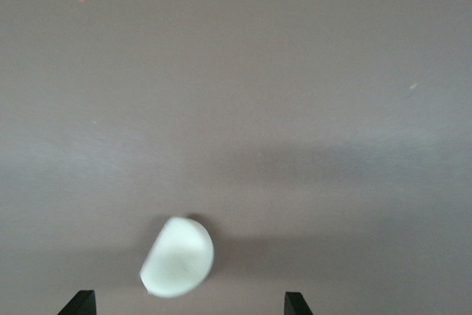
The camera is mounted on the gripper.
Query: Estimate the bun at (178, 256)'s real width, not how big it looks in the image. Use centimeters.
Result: 5.0 cm
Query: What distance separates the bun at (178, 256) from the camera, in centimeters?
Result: 25.5 cm
